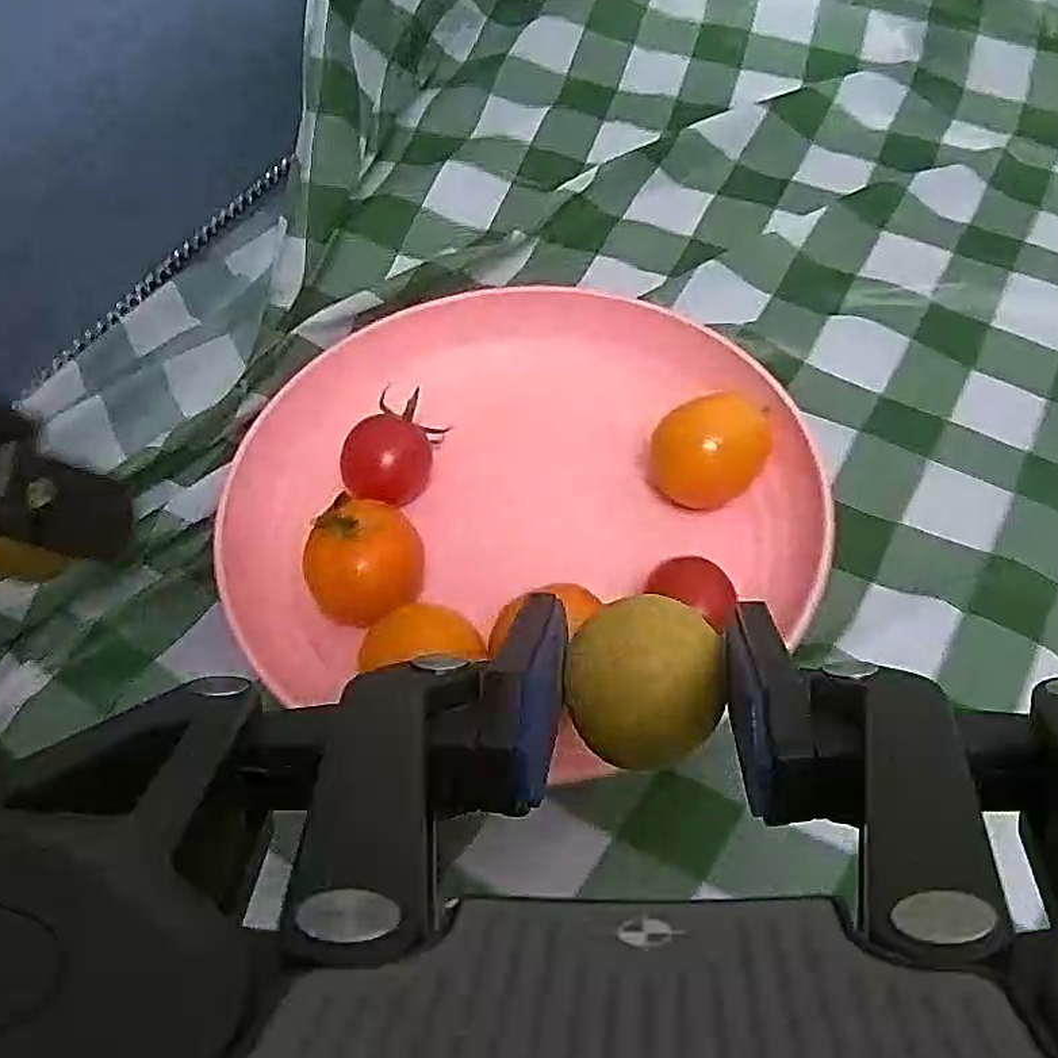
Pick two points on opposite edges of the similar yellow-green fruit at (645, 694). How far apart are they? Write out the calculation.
Actual span ≈ 2.5 cm
Endpoints: (645, 594), (645, 771)
Span in pixels = 771 − 594 = 177 px
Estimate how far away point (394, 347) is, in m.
0.368
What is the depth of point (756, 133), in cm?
48.0
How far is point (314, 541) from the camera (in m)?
0.296
